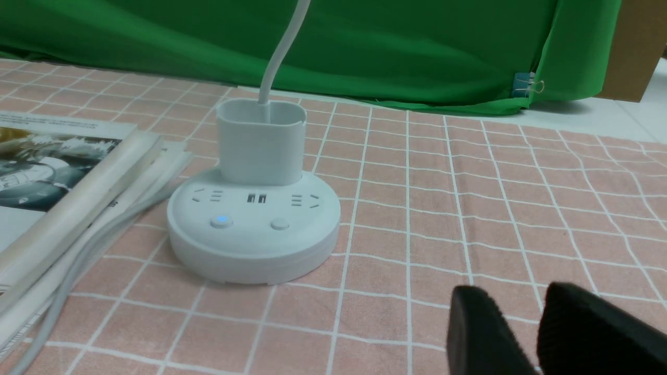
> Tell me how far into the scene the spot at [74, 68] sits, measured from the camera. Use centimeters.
roughly 63.3 cm
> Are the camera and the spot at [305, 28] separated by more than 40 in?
no
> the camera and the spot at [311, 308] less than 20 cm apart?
no
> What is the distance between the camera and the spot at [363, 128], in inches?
roughly 22.7 in
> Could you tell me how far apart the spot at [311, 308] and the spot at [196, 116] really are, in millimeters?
roughly 322 mm
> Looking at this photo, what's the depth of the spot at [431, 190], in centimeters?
roughly 47.2 cm
